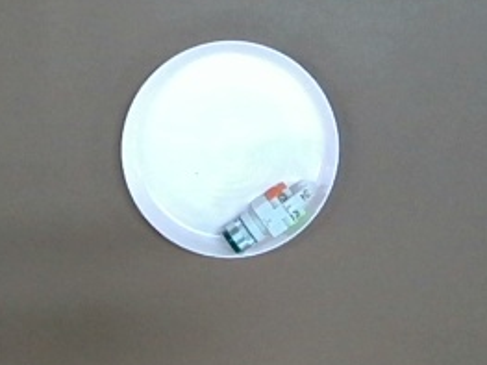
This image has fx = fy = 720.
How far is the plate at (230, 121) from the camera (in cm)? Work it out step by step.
True size ≈ 18.5 cm
Opposite edges: (121, 149), (337, 149)
Size in the image = 337 − 121 = 216 px
Distance = focal length × true size / size in the image = 720 × 18.5 / 216 = 61.7 cm
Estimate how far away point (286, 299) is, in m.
0.637
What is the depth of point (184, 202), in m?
0.628
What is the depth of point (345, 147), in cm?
62.1
